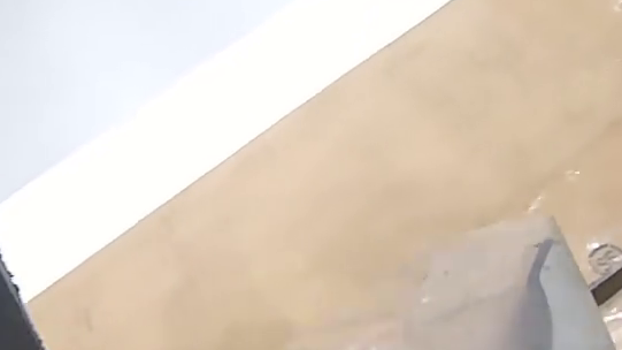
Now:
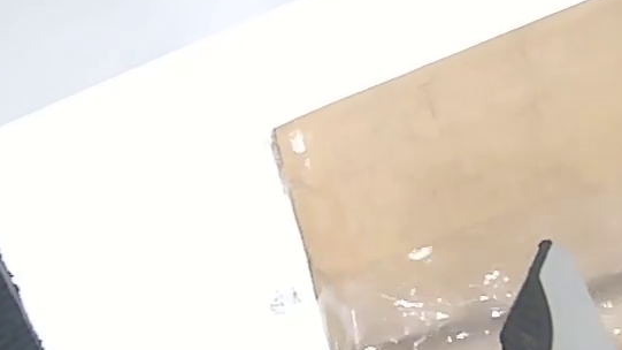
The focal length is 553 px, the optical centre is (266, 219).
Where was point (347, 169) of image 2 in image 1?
out of view
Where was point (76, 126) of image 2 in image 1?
out of view
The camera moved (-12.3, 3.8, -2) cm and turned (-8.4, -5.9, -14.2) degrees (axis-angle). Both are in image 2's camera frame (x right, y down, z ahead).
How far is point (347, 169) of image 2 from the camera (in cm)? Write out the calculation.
Same point in image 1: out of view, so can't triangulate
Estimated depth ≈ 24.8 cm
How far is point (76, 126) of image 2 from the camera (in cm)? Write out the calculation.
Same point in image 1: out of view, so can't triangulate
Estimated depth ≈ 55.0 cm
